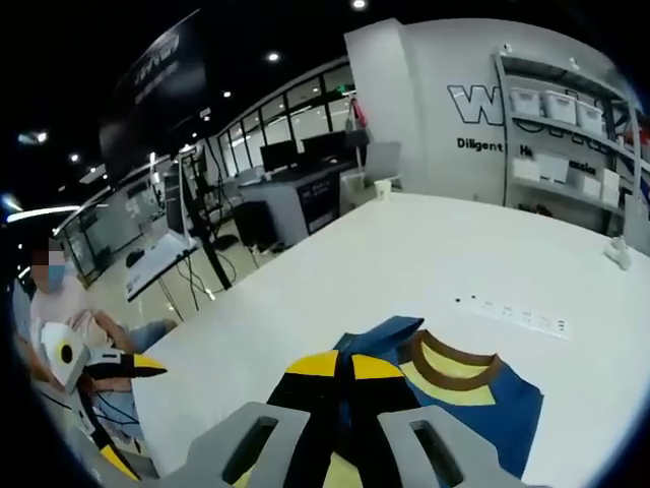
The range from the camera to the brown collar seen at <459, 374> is 9 in.
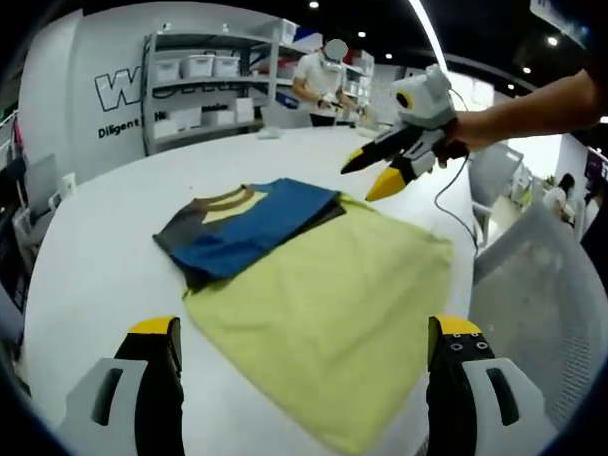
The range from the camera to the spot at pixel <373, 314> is 8 in.
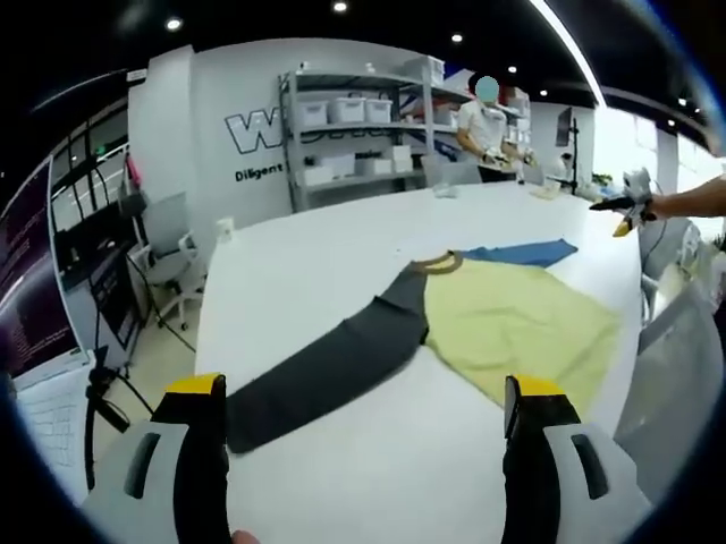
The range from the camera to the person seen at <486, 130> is 57 in.
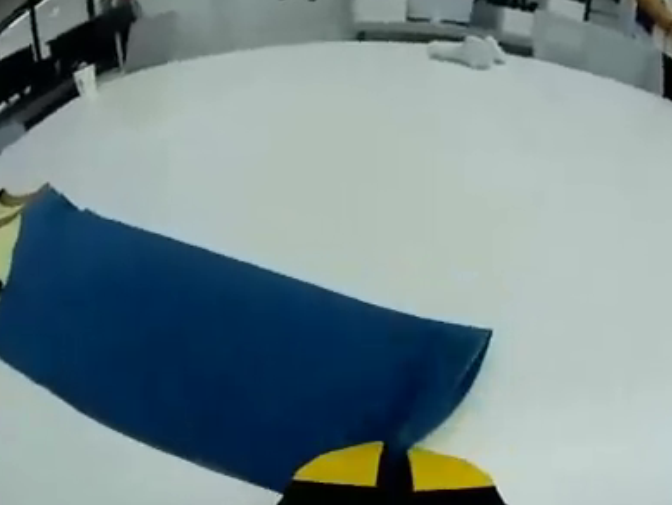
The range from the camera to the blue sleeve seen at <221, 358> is 6 in.
